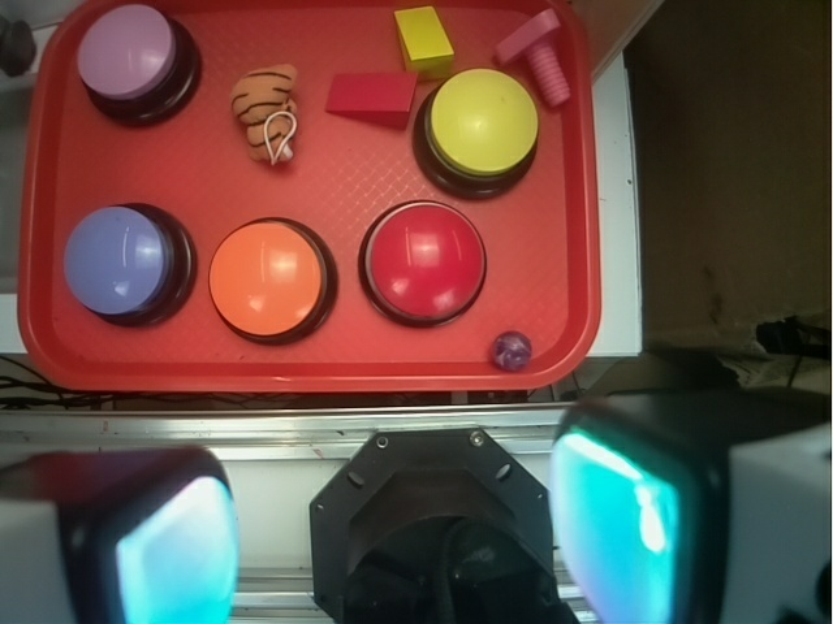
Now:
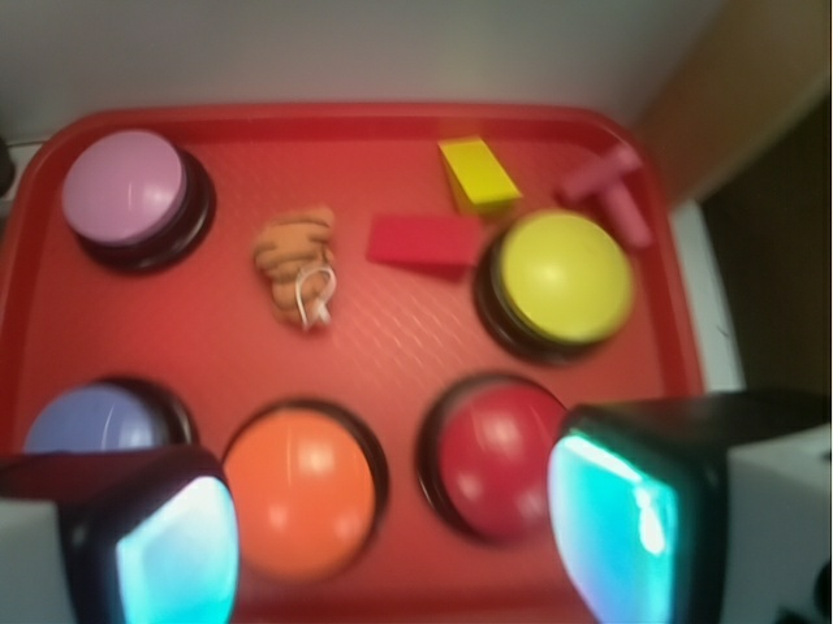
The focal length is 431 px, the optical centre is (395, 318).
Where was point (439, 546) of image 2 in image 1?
[375, 331]
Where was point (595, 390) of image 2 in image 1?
[507, 220]
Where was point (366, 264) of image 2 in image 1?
[325, 115]
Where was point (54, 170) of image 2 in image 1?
[68, 44]
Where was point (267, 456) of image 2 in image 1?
[243, 253]
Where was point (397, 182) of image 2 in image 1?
[353, 44]
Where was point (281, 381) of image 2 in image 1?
[257, 208]
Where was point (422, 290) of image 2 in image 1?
[370, 136]
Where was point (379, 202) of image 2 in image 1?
[337, 61]
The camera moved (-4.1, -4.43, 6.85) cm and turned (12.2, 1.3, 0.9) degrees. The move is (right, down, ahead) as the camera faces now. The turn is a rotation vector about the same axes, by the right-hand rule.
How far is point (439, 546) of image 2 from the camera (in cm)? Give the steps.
Match in image 1: (375, 331)
Lens distortion: small
Corrected for the turn = (375, 331) rotated by (-12.2, -1.3, -0.9) degrees = (365, 425)
Shift in y = 425 − 546 = -121 px
Pixels from centre = 425 − 318 = 107 px
Depth = (focal length × move down − pixels from centre × move ahead) ÷ shift = (431 × (-4.43) − 107 × 6.85) ÷ (-121) = (-1909.33 − 732.95) ÷ (-121) = -2642.28 ÷ (-121) = 21.8 cm
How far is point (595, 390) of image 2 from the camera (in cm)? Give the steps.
Match in image 1: (507, 220)
Lens distortion: small
Corrected for the turn = (507, 220) rotated by (-12.2, -1.3, -0.9) degrees = (493, 312)
Shift in x = 493 − 595 = -102 px
Pixels from centre = 493 − 395 = 98 px
Depth = (focal length × move right − pixels from centre × move ahead) ÷ shift = (431 × (-4.1) − 98 × 6.85) ÷ (-102) = (-1767.1 − 671.3) ÷ (-102) = -2438.4 ÷ (-102) = 23.9 cm
